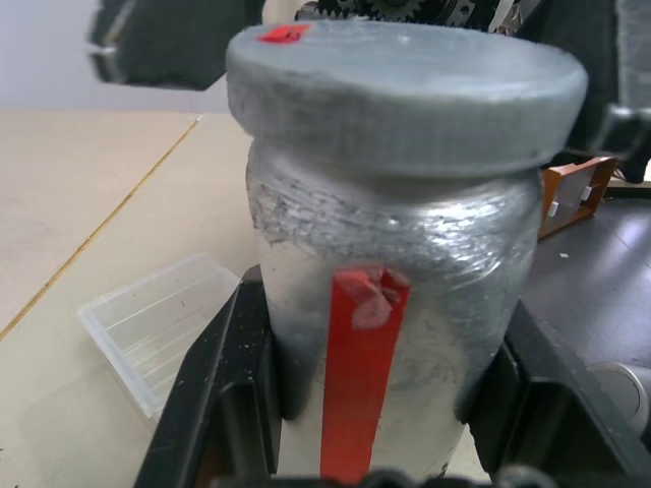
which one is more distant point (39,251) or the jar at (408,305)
Point (39,251) is further.
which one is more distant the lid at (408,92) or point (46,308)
Point (46,308) is further.
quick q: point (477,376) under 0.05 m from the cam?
No.
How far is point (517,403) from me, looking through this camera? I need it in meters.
Maybe 0.062 m.
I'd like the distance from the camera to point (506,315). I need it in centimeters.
That's 6.1 cm.
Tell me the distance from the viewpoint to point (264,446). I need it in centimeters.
Around 6.6 cm.
